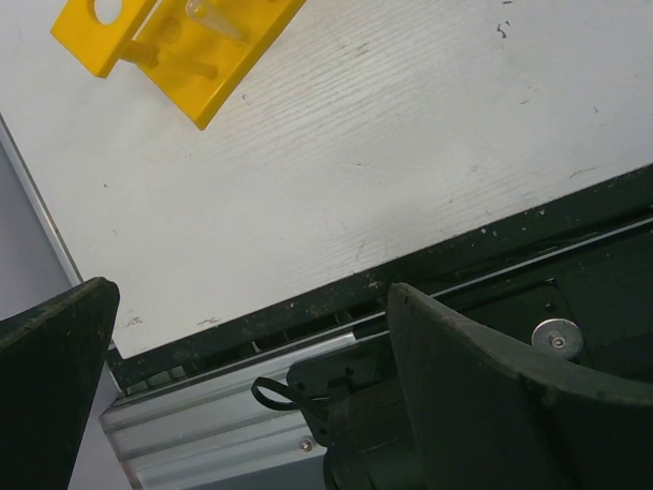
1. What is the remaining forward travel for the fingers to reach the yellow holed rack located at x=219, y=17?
174 mm
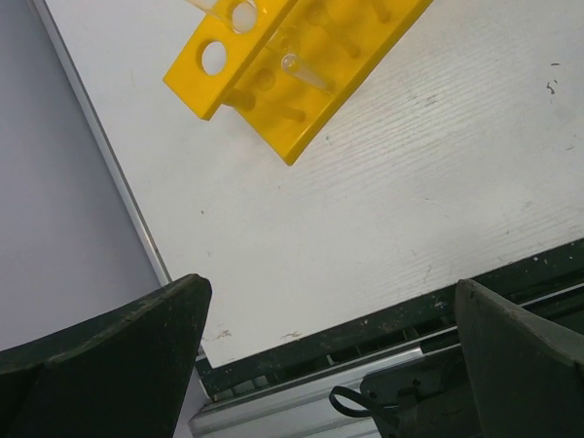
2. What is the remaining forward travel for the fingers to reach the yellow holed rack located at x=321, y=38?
241 mm
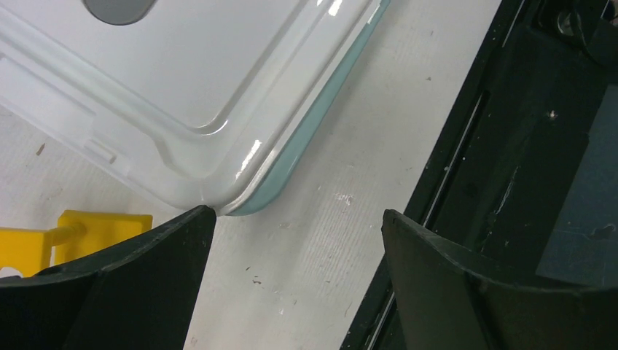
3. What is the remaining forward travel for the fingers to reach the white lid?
45 mm
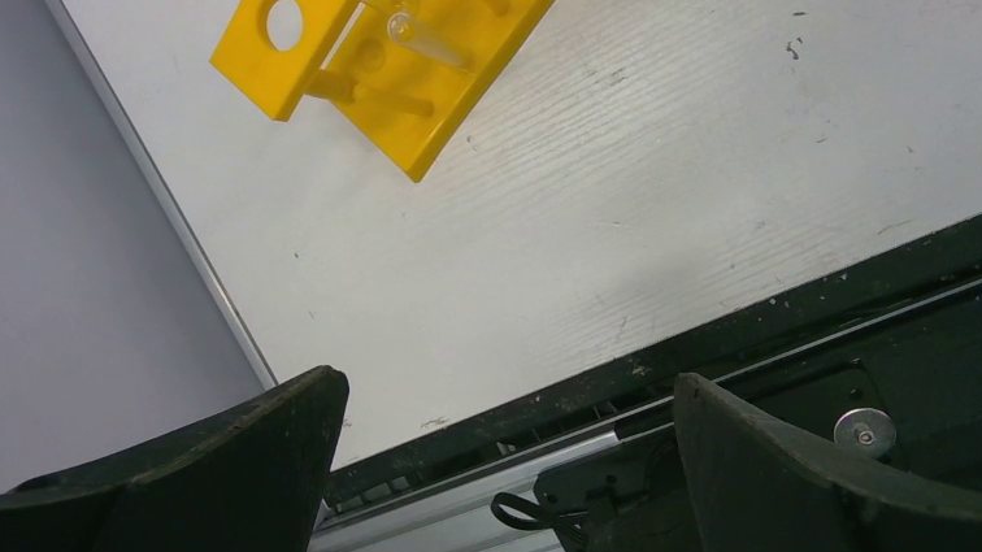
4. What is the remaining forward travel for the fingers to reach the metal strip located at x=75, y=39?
304 mm
